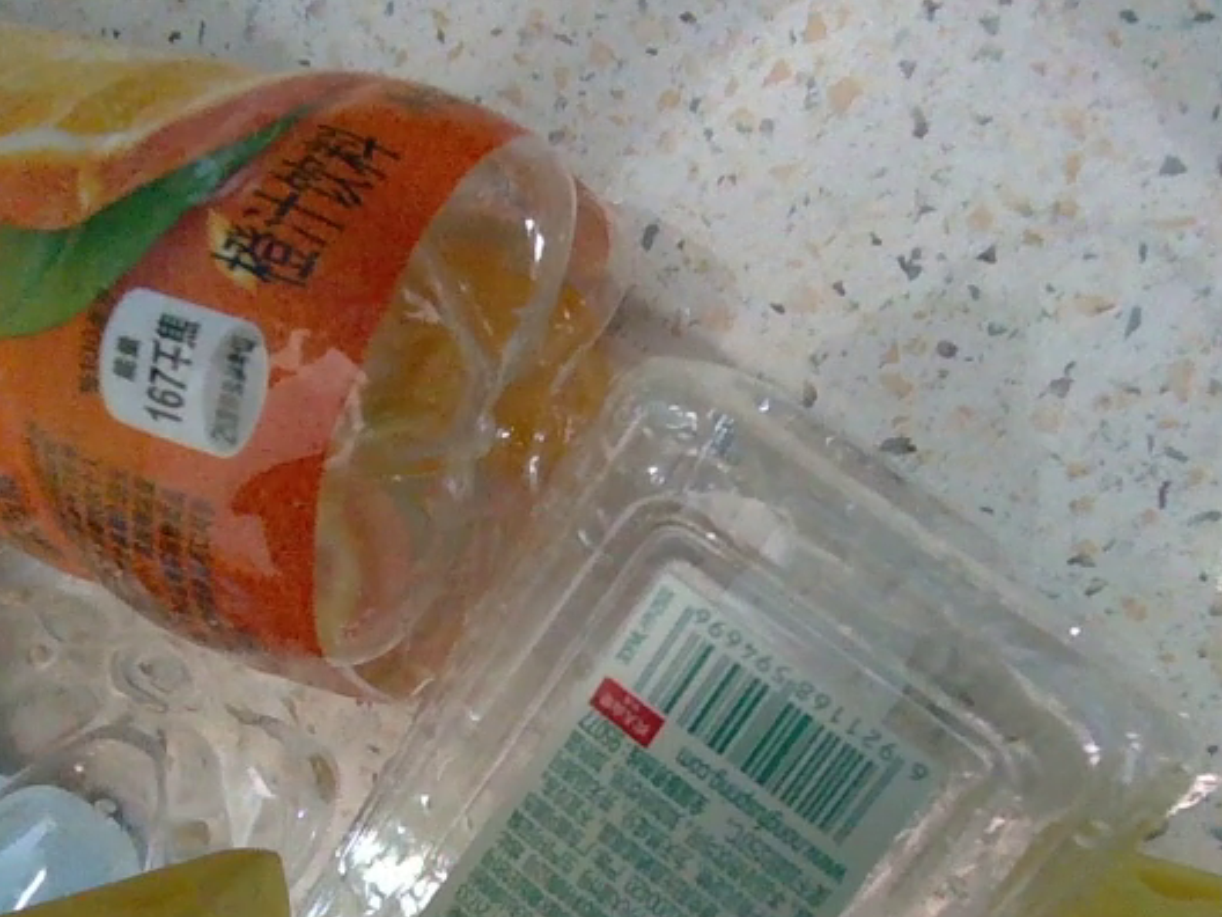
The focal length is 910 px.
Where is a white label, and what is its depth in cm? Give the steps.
Pixel: (186, 369)
Opposite edges: (161, 436), (202, 308)
Size in the image = sqrt((202 - 161)^2 + (436 - 308)^2) = 134 px
True size ≈ 1.1 cm
Depth = focal length * true size / size in the image = 910 * 1.1 / 134 = 7.5 cm
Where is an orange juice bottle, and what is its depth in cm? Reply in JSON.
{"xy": [253, 357], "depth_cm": 6.9}
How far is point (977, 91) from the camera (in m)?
0.108
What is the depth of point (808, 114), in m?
0.114
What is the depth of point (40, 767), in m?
0.104
